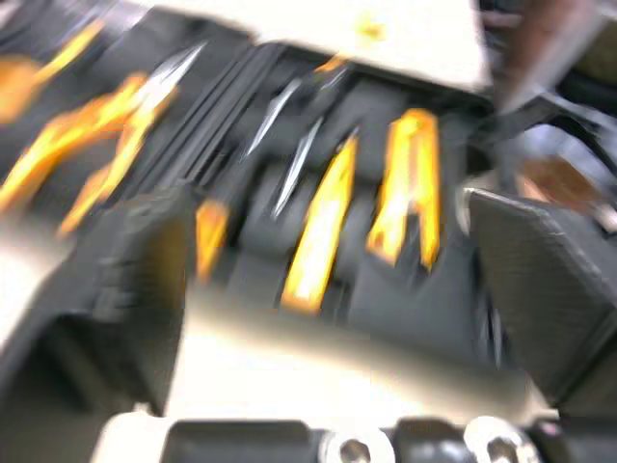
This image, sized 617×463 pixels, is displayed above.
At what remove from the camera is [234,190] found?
21.3 cm

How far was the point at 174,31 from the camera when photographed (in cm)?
33.1

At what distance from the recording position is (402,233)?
21.9cm

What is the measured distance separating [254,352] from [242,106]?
6.94 inches

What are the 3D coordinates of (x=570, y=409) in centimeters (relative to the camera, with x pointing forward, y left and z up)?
(6.5, -4.6, -3.1)

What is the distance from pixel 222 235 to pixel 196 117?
10.3 centimetres

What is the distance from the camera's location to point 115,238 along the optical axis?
6.4cm

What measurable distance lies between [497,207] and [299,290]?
0.390ft

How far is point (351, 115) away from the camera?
284mm

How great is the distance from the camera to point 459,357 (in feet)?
0.57

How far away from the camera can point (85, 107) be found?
0.25m

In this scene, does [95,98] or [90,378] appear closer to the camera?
[90,378]

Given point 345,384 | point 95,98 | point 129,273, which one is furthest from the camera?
point 95,98

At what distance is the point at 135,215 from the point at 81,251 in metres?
0.01

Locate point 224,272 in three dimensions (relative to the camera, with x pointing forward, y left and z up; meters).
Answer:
(0.191, 0.043, -0.021)

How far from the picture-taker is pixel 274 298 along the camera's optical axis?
185 millimetres

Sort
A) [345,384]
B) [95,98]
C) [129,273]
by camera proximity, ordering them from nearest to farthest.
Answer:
[129,273] < [345,384] < [95,98]

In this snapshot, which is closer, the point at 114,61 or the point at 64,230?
the point at 64,230

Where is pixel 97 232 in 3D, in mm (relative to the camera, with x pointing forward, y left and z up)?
(67, 37, 0)

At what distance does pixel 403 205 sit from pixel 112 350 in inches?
7.64

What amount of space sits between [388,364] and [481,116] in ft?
0.71

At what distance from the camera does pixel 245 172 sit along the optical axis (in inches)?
8.84

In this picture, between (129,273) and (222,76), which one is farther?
(222,76)
